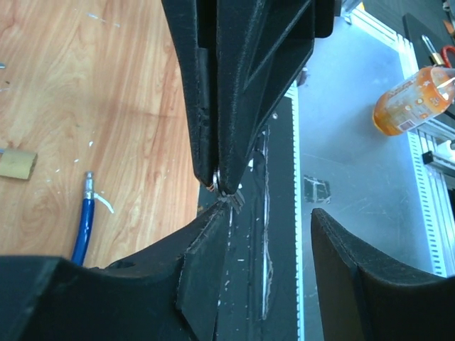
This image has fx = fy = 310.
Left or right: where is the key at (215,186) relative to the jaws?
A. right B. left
B. left
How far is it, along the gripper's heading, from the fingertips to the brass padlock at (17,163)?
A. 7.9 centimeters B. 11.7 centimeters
B. 11.7 centimeters
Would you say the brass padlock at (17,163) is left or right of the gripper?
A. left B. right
A. left
